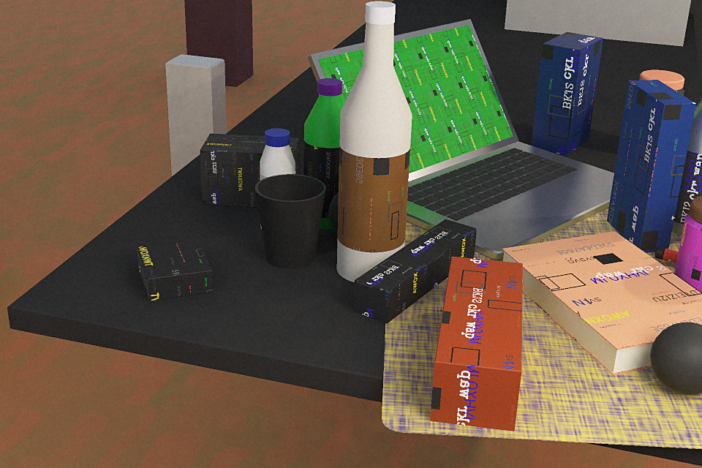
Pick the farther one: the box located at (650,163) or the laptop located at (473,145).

The laptop.

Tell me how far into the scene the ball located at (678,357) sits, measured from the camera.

About 86.5cm.

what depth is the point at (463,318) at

About 89.0cm.

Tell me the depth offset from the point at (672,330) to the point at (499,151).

About 54.8cm.

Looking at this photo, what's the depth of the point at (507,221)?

About 120.5cm.

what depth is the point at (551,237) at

About 119.6cm.

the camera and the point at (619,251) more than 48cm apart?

Yes.

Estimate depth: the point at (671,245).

About 118.5cm.

